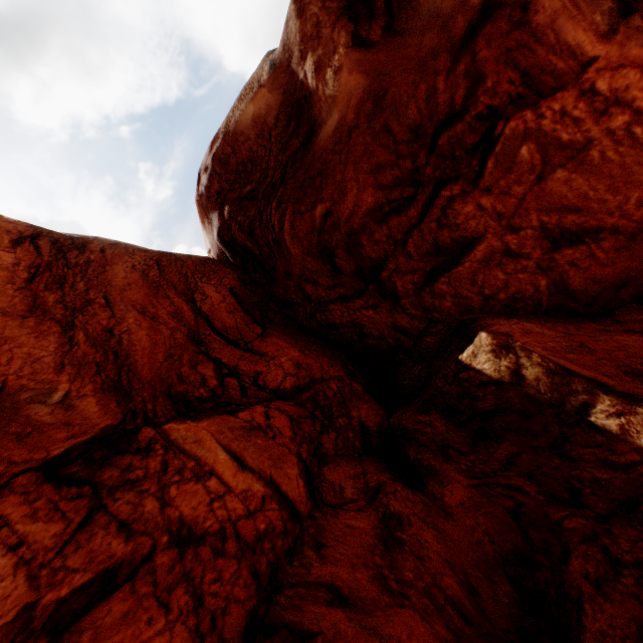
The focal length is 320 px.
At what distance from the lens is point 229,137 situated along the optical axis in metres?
11.4

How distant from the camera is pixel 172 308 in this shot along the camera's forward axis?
29.0 feet

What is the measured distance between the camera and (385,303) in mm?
9539

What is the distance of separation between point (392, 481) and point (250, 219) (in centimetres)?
931

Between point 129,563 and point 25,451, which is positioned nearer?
point 129,563

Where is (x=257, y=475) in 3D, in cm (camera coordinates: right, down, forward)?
(-114, 275, 572)

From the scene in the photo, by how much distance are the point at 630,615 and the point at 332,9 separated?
12.3m

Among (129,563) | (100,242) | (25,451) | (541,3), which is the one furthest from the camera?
(100,242)

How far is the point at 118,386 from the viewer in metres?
6.55

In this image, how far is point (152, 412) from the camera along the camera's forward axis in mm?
6105

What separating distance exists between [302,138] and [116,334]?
7.60 meters

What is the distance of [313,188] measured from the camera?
931 centimetres

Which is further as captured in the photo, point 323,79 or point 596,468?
point 323,79

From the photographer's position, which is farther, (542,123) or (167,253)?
(167,253)

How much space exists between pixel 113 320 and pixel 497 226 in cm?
910

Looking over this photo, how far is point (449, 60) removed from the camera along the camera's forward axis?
6785 millimetres

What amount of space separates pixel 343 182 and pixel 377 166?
1.05 metres

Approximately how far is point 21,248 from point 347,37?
947 centimetres

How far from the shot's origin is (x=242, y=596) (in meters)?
4.34

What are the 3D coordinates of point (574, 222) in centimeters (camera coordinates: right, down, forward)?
(510, -200, 648)

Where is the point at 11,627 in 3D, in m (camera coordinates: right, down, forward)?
(-3.33, 3.29, 3.45)

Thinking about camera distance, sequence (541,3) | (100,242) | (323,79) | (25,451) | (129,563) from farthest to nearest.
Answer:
(100,242) > (323,79) > (541,3) > (25,451) > (129,563)

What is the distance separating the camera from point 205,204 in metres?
12.9
